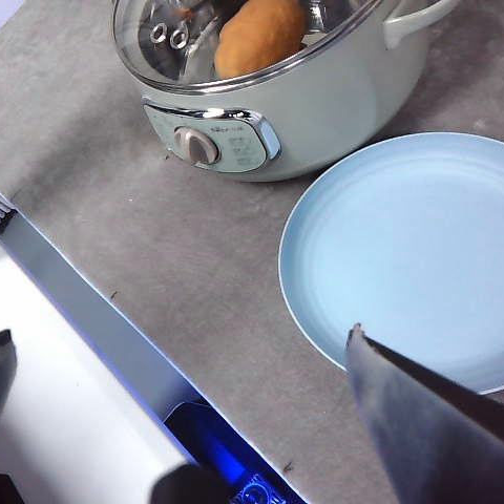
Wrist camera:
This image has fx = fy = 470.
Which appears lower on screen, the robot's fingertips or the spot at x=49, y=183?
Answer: the robot's fingertips
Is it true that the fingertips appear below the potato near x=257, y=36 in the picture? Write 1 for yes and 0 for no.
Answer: 1
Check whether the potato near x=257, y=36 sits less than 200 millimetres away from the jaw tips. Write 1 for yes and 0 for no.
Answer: 0
